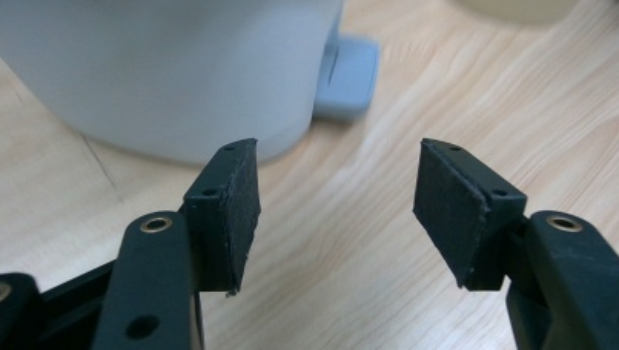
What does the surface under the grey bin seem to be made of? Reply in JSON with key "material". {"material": "wood or wood-look laminate"}
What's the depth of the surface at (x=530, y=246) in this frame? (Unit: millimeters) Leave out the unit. 68
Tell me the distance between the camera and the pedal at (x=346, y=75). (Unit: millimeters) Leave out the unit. 211
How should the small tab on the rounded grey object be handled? Press gently with closed fingers.
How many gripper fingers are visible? There are two gripper fingers visible.
